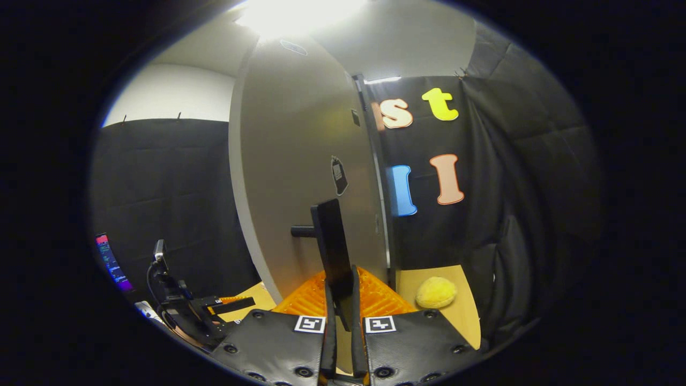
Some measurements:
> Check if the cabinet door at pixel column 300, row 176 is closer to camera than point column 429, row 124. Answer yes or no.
yes
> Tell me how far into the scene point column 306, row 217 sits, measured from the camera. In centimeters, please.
14.1 centimeters
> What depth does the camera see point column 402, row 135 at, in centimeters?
84.8 centimeters
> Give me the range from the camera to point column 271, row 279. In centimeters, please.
10.0 centimeters
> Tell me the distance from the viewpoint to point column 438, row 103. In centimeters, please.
79.7 centimeters
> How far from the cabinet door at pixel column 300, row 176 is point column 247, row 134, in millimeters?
61 millimeters
